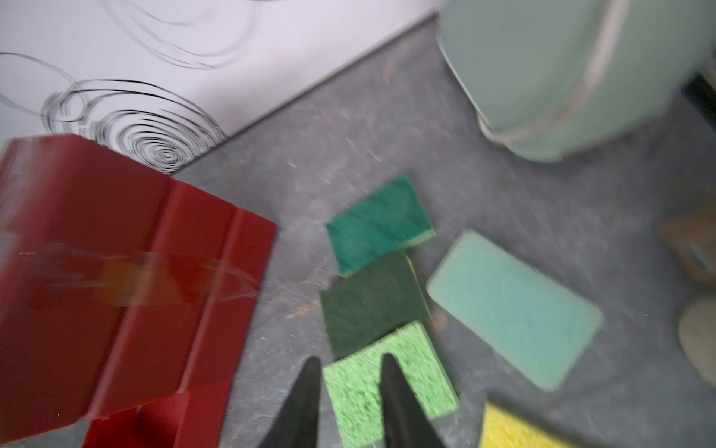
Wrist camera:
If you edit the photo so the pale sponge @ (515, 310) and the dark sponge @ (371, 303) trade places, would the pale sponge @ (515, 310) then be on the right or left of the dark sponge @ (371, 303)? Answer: left
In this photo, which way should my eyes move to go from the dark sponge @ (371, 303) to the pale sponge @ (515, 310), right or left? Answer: right
